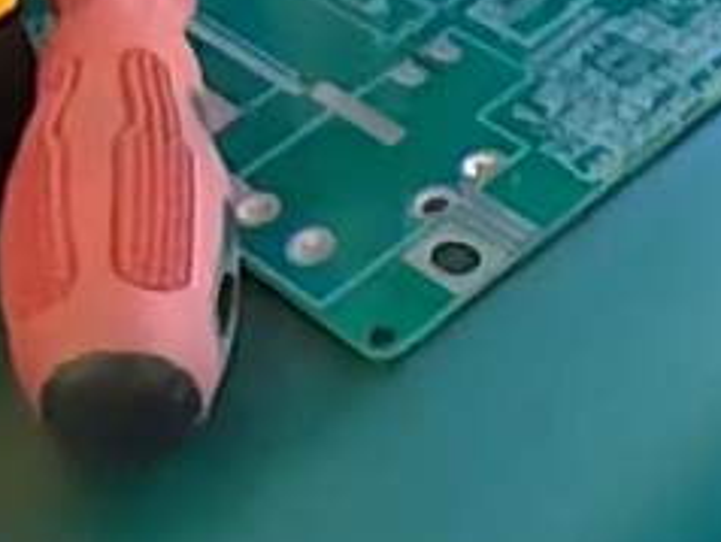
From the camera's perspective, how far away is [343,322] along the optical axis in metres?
0.275

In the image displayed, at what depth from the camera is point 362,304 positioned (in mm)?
277

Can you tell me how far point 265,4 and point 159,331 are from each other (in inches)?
4.20

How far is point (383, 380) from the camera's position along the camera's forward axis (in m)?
0.272

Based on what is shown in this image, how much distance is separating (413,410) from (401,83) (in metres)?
0.067

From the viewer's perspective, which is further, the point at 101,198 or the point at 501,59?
the point at 501,59

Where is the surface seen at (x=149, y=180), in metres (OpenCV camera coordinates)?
(-0.029, -0.012, 0.255)

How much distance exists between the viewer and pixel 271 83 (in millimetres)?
315

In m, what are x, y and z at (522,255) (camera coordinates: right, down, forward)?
(0.025, -0.002, 0.278)

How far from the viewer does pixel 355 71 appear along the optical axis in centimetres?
31.6

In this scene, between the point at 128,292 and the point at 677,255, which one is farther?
the point at 677,255

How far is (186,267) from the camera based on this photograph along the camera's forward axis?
249 millimetres

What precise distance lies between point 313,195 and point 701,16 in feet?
0.252

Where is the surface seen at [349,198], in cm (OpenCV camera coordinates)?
(-0.2, -1.2, 29.2)

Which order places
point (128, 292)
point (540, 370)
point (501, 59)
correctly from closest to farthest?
point (128, 292)
point (540, 370)
point (501, 59)

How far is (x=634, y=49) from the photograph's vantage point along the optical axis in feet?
1.017

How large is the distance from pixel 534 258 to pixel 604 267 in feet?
0.043

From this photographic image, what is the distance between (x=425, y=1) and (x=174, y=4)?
0.048 meters

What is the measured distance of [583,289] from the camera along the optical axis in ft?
0.925

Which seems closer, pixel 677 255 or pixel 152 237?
pixel 152 237

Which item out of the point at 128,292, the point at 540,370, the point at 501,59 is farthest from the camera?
the point at 501,59

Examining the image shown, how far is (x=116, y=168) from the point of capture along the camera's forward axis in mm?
255

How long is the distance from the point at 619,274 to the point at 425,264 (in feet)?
0.103
